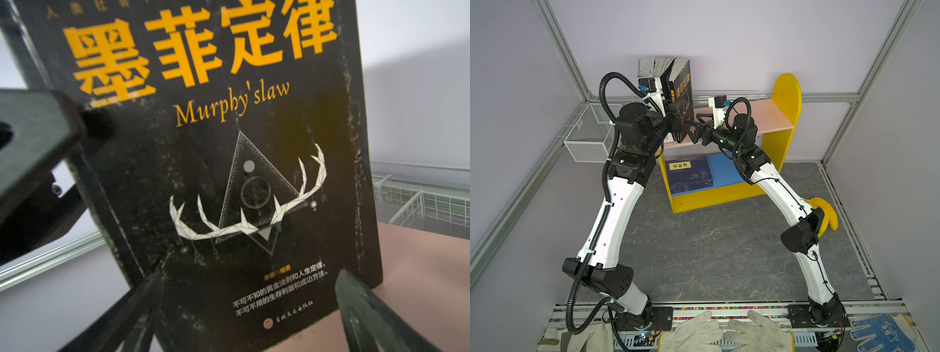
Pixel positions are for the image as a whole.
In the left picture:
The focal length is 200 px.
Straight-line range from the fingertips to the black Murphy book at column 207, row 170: 5.4 centimeters.
